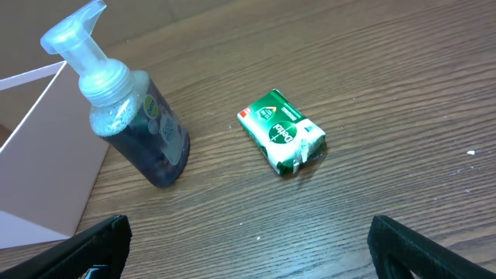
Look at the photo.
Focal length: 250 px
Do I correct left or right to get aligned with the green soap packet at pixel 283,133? Right for the green soap packet at pixel 283,133.
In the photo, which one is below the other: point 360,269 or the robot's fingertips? In the photo, point 360,269 is below the robot's fingertips.
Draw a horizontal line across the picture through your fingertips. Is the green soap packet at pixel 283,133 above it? Yes.
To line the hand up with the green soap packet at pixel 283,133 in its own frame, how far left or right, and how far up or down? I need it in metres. You'd move 0.035 m right and 0.025 m down.
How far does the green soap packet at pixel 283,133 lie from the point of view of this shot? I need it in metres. 0.242 m from the camera.
